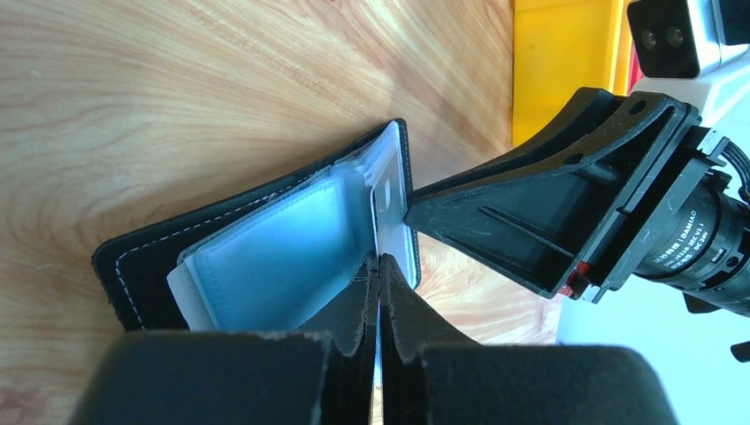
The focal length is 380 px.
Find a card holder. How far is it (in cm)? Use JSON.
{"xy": [264, 252], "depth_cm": 11.7}
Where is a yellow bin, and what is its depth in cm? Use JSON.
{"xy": [574, 42], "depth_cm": 29.2}
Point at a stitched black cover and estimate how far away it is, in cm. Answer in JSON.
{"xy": [133, 258], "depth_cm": 10.3}
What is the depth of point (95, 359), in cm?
10.5
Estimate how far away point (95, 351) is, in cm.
10.4
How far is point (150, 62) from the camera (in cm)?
10.6
